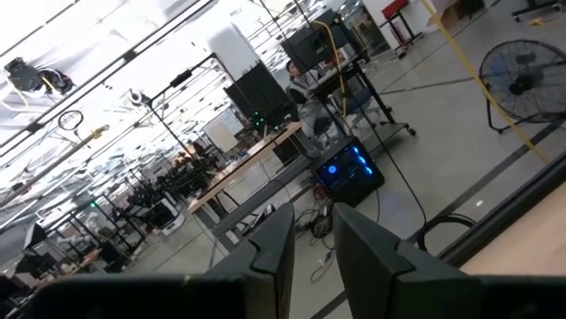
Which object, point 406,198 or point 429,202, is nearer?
point 429,202

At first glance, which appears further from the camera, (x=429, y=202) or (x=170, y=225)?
(x=170, y=225)

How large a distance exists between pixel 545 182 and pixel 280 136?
81.98 inches

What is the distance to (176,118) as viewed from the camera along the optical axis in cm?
352.3

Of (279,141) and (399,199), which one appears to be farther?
(279,141)

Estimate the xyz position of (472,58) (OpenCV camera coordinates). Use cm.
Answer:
(237.2, -132.0, 358.9)

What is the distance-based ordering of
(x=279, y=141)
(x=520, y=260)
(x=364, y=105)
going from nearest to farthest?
(x=520, y=260) < (x=279, y=141) < (x=364, y=105)

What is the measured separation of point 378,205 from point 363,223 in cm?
230.6

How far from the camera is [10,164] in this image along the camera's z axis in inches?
149.76

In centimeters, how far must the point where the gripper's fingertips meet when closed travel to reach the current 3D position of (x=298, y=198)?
274.6

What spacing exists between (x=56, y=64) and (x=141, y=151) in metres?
1.408

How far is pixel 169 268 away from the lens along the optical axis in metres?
4.348

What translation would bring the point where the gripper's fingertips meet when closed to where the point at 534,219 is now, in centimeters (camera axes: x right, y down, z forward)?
(30.8, 5.3, 25.2)

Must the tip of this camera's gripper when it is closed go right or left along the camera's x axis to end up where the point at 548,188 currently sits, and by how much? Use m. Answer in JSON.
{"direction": "right", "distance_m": 0.344}

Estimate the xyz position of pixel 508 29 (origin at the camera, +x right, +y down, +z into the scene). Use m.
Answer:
(2.846, -1.688, 3.607)

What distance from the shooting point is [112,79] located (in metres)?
3.717

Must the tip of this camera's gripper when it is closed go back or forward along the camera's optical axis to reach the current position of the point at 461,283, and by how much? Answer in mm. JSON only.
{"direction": "back", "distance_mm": 70}

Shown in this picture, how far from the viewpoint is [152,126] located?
4.012m

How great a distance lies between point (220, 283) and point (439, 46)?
6.019 meters

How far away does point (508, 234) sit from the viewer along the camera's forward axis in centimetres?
36.7

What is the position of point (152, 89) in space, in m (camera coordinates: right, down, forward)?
(-1.778, -0.982, 3.816)

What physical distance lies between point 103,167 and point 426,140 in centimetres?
415.0

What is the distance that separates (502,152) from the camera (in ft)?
6.068

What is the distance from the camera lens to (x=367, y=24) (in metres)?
5.006

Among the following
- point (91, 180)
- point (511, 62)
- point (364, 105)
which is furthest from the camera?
point (91, 180)

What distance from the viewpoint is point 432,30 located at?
5.422 m

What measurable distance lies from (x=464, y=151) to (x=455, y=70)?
209.8cm
